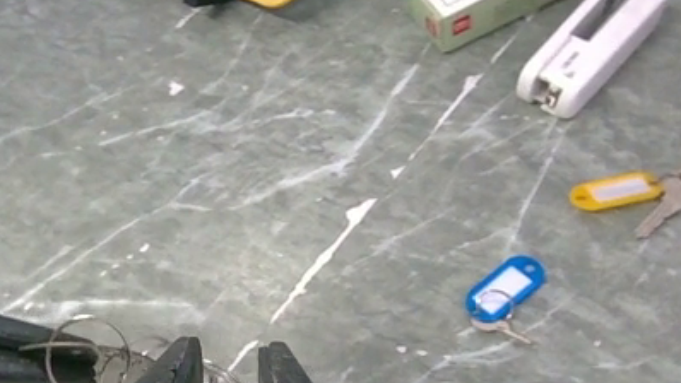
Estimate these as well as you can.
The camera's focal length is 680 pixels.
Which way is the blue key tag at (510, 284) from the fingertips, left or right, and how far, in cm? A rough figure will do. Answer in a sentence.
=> To be in line with the blue key tag at (510, 284), the fingertips should slide 14 cm to the right.
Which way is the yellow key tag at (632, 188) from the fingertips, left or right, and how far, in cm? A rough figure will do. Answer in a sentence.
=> To be in line with the yellow key tag at (632, 188), the fingertips should slide 21 cm to the right.
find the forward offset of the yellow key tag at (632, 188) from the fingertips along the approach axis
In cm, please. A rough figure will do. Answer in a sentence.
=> Along the gripper's pointing direction, the yellow key tag at (632, 188) lies ahead of the fingertips by 19 cm.
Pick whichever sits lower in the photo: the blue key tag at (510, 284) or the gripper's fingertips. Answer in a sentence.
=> In the photo, the gripper's fingertips appear lower than the blue key tag at (510, 284).
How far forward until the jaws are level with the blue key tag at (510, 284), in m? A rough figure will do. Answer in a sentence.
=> Along the gripper's pointing direction, the blue key tag at (510, 284) lies ahead of the fingertips by 0.14 m.
